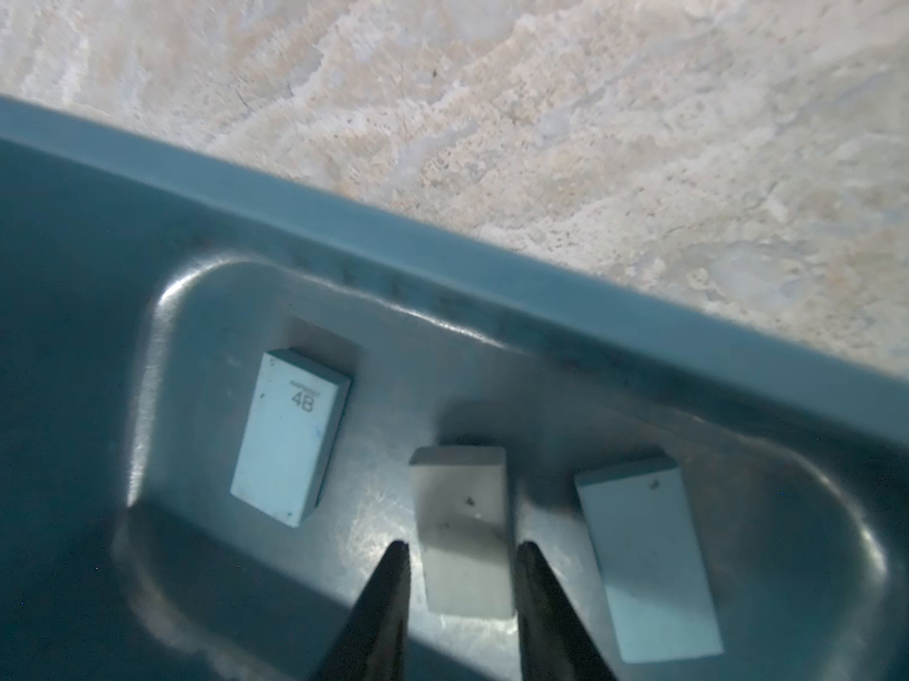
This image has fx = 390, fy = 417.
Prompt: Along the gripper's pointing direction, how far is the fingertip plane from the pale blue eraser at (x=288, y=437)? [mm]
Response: Approx. 25 mm.

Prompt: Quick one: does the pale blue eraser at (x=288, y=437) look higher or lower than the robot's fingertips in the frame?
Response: The pale blue eraser at (x=288, y=437) is higher in the frame.

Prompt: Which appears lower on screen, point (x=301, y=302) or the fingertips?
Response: In the picture, the fingertips appear lower than point (x=301, y=302).

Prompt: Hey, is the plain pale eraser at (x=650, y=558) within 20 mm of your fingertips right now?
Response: Nope.

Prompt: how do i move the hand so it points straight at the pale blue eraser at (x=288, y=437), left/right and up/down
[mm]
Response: Go 51 mm to the left and 16 mm up.

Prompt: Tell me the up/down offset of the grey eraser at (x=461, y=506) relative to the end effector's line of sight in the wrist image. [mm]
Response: Just 6 mm up.

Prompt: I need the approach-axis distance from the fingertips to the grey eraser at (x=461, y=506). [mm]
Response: Roughly 11 mm ahead of the tips.

